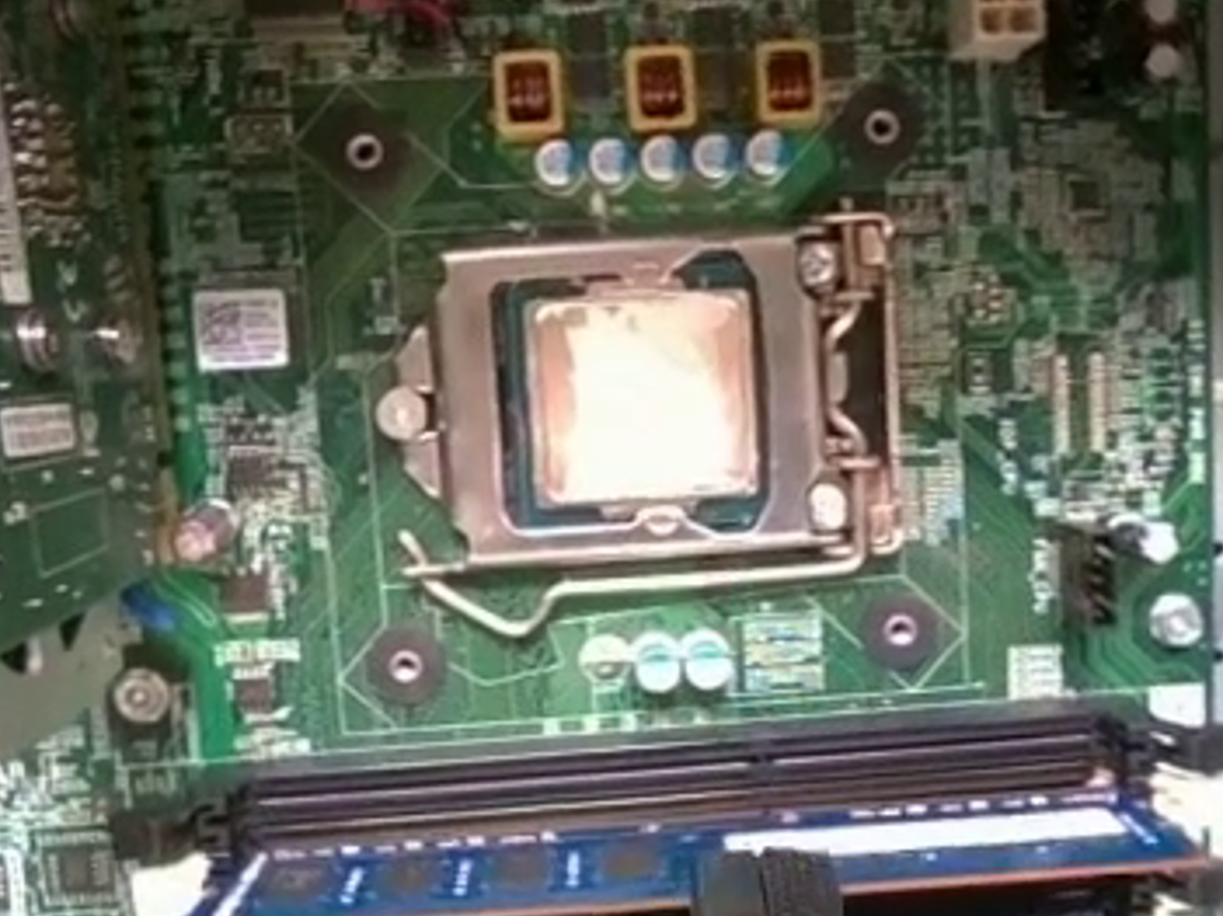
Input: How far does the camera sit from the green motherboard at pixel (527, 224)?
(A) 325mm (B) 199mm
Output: (B) 199mm
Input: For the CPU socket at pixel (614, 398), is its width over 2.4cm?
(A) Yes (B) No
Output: (A) Yes
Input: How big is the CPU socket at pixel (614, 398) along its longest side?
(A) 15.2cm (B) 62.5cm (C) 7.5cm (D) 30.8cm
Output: (C) 7.5cm
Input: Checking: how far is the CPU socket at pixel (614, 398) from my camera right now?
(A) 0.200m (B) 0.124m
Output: (A) 0.200m
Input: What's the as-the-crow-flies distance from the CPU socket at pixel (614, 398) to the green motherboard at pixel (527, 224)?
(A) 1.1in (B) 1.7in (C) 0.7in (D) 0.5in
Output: (A) 1.1in
